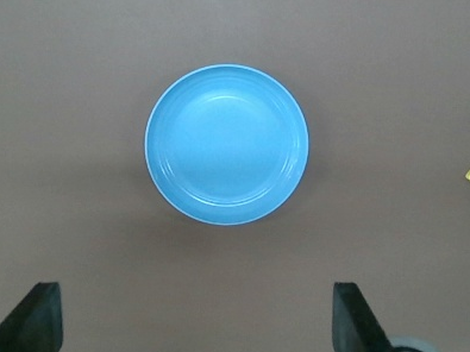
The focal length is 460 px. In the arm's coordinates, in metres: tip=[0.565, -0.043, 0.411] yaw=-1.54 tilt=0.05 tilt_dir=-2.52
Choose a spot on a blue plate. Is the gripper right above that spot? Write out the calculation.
Blue plate: pixel (227, 131)
Where the gripper would land: (209, 124)
Gap right in the image ≈ 0.023 m
Gap up in the image ≈ -0.009 m
Image right, in the arm's axes = (cos(yaw), sin(yaw)) = (cos(-1.54), sin(-1.54)) = (0.031, -1.000)
Image up, in the arm's axes = (-sin(yaw), cos(yaw)) = (1.000, 0.031)
Move = gap right * image right + gap up * image up = 0.023 * (0.031, -1.000) + (-0.009) * (1.000, 0.031) = (-0.008, -0.023) m
Goal = tip + move = (0.565, -0.043) + (-0.008, -0.023) = (0.557, -0.066) m
Distance to move = sqrt((-0.008)^2 + (-0.023)^2) = 0.024 m
Lined up (within 0.02 m)? 0.024 >= 0.02, so no
